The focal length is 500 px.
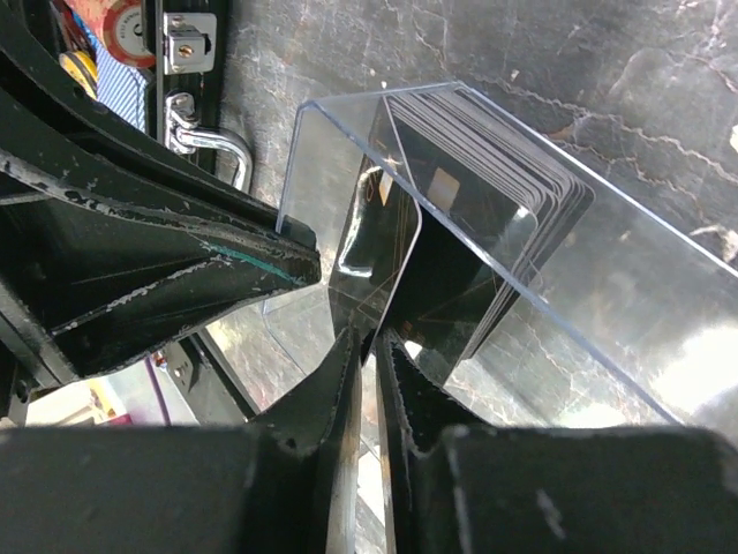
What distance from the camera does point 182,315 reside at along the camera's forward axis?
158 mm

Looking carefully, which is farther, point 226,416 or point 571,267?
point 226,416

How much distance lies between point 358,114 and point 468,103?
0.144ft

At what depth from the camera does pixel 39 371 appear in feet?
0.45

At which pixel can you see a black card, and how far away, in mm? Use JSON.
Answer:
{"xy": [377, 248], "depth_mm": 146}

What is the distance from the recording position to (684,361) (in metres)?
0.14

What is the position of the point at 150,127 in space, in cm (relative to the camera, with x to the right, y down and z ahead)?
(-11.3, -7.7, 25.8)

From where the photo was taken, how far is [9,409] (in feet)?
0.41

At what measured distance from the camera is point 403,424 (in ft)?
0.25

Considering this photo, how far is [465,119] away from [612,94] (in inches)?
1.54

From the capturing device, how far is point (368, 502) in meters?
0.32

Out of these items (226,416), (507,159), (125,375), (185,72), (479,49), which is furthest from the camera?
(125,375)

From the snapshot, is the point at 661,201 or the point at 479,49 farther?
the point at 479,49

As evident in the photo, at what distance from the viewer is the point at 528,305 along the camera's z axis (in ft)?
0.57

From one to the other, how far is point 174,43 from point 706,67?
201 mm

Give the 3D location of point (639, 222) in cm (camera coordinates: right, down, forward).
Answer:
(7.5, -1.5, 13.7)

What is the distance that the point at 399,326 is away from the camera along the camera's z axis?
0.486ft

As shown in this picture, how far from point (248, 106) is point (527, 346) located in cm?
18.3
